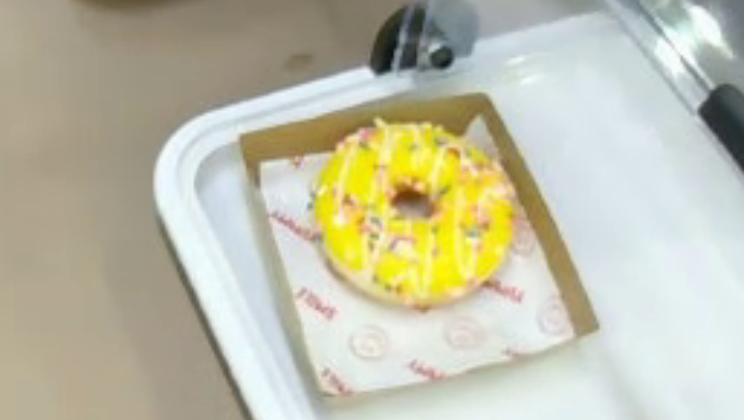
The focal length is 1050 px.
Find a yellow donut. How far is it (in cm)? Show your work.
Location: (415, 210)
Edges: (326, 171), (502, 259)
Apparent size = sqrt((502 - 326)^2 + (259 - 171)^2) = 197 px
Real size ≈ 9.0 cm
Depth = focal length * real size / apparent size = 1050 * 9.0 / 197 = 48.0 cm
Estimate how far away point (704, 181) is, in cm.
54.3
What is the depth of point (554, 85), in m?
0.561
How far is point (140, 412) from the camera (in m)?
0.443
